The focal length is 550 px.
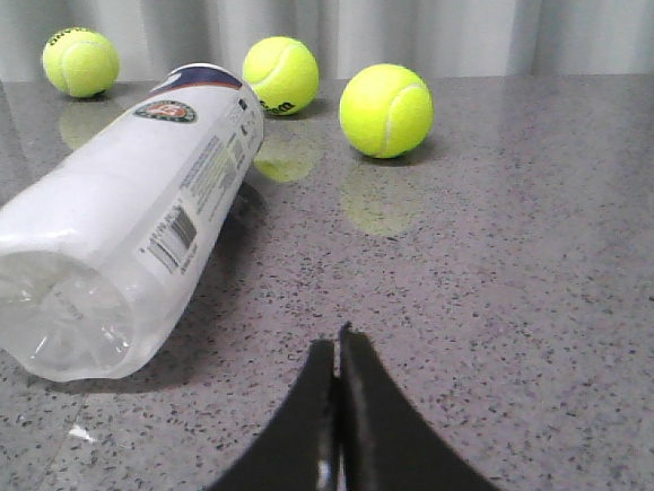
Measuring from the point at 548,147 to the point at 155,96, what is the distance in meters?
0.295

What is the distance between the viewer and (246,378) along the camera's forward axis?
21.9cm

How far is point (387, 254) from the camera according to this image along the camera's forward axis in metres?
0.296

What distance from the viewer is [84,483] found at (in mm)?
181

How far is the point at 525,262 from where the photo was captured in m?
0.288

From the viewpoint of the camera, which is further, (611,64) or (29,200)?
(611,64)

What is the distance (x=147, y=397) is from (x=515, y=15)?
1.799 ft

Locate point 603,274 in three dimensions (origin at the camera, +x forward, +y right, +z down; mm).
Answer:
(277, 137, 14)

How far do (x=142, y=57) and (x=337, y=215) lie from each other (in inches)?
15.51

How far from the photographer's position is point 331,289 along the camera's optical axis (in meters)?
0.268

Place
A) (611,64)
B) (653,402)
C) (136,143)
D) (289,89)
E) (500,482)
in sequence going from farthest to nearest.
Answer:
(611,64)
(289,89)
(136,143)
(653,402)
(500,482)

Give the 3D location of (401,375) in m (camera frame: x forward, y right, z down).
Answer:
(0.218, 0.029, 0.050)

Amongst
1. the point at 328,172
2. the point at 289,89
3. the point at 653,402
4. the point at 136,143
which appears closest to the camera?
the point at 653,402

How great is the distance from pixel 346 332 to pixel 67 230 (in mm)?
117

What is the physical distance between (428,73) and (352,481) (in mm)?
617

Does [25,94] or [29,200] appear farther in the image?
[25,94]

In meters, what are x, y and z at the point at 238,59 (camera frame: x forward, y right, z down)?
(0.623, -0.099, -0.210)

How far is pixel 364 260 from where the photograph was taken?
290 mm

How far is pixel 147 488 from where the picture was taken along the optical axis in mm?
179

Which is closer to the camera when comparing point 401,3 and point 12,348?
point 12,348

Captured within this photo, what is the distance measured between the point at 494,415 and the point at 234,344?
106 millimetres

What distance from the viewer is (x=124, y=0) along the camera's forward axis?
582mm

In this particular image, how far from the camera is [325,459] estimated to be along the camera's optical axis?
0.074 m
